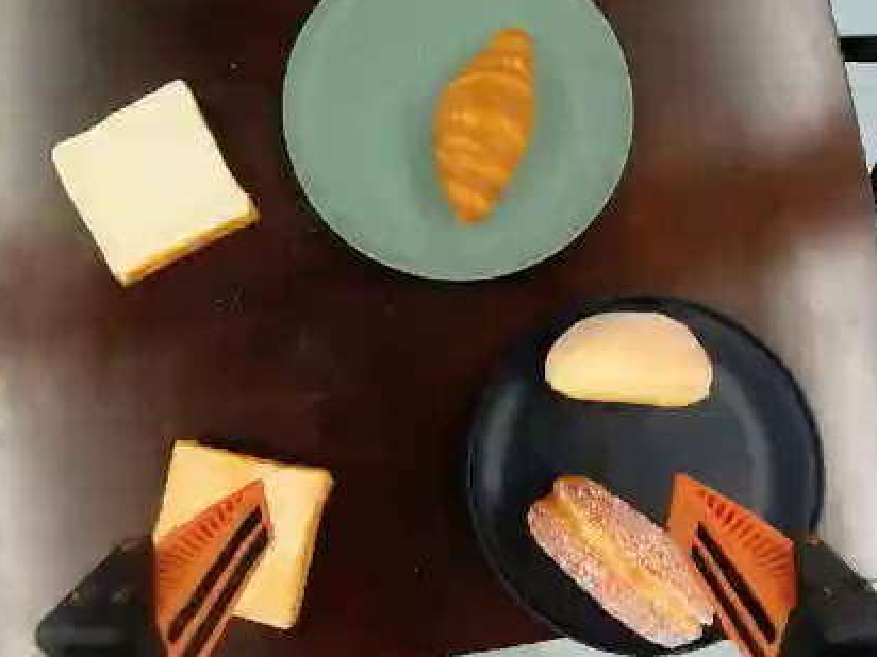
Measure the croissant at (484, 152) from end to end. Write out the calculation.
Physical size ≈ 11.7 cm
Endpoints: (484, 47), (484, 217)
Size in the image = 217 − 47 = 170 px
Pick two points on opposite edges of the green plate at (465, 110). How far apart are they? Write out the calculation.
Physical size ≈ 25.7 cm
Endpoints: (284, 110), (631, 110)
Size in the image = 631 − 284 = 347 px
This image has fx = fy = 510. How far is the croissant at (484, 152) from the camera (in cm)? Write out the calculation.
Depth = focal length × physical size / size in the image = 510 × 11.7 / 170 = 35.1 cm
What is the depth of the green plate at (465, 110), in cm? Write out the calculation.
Depth = focal length × physical size / size in the image = 510 × 25.7 / 347 = 37.8 cm
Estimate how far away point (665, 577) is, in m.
0.321
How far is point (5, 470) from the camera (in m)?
0.373
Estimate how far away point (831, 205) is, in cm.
39.2
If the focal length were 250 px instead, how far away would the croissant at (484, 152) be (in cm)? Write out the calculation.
Depth = focal length × physical size / size in the image = 250 × 11.7 / 170 = 17.2 cm
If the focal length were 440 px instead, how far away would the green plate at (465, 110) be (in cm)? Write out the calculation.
Depth = focal length × physical size / size in the image = 440 × 25.7 / 347 = 32.6 cm
